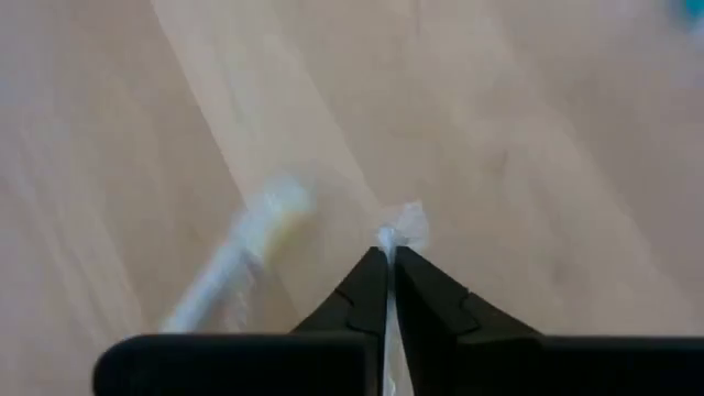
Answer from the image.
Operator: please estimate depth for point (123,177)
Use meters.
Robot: 0.133 m.
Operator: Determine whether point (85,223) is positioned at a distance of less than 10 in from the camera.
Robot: Yes.
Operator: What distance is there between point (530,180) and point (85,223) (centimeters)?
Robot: approx 17.3 cm
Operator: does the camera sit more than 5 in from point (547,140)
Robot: Yes.
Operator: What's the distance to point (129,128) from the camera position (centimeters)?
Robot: Looks like 13.8 cm.
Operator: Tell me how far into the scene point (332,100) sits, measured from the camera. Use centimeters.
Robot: About 14.8 cm from the camera.
